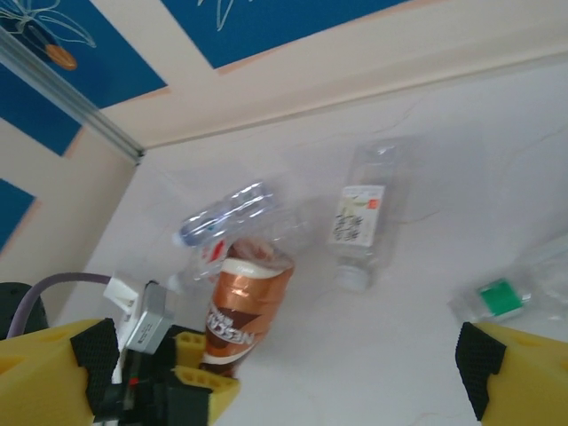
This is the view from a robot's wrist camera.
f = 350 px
Prompt: Determine if the brown-and-gold labelled plastic bottle near <248, 304> is positioned left of the end effector. Yes or no?
Response: Yes.

Prompt: can u tell if the green label is left or right of gripper
Response: Right.

Prompt: Is the gap between the fingertips and the white-labelled bottle near <362, 216> smaller than 20 centimetres? Yes or no?
Response: No.

Prompt: if the hand moves 24 centimetres straight ahead, does it still fall short of the brown-and-gold labelled plastic bottle near <248, 304>
Yes or no?
Response: No.

Prompt: how far forward along the gripper's pointing direction is the green label relative to the finger tips
A rough figure will do. Say it as you would aloud.
Response: Seventeen centimetres.

